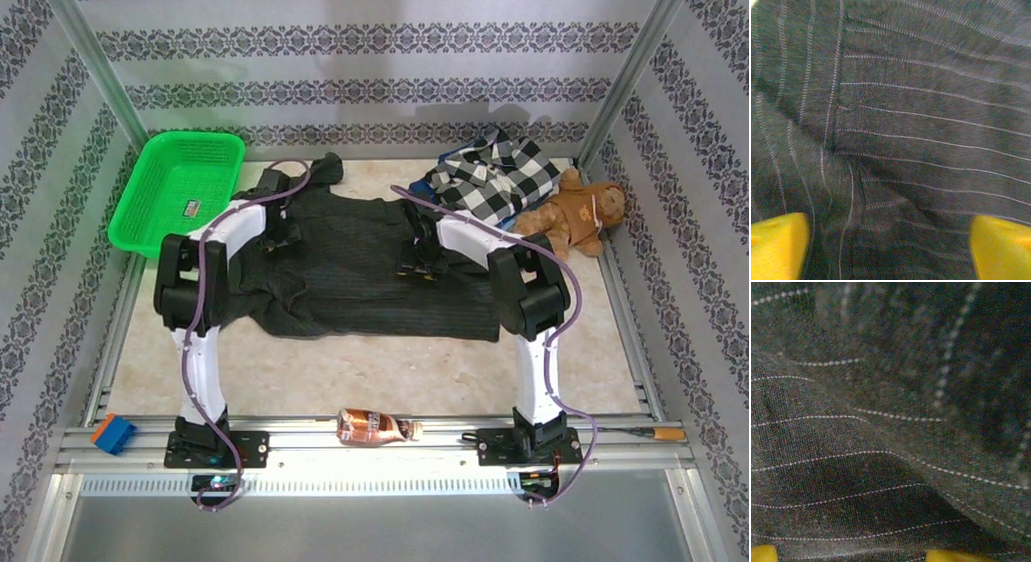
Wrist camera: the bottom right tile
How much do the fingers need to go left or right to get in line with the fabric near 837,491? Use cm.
Left: 0.5cm

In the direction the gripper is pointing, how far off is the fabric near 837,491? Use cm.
0.7cm

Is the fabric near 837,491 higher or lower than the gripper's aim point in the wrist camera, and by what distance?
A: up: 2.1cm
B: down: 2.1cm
A

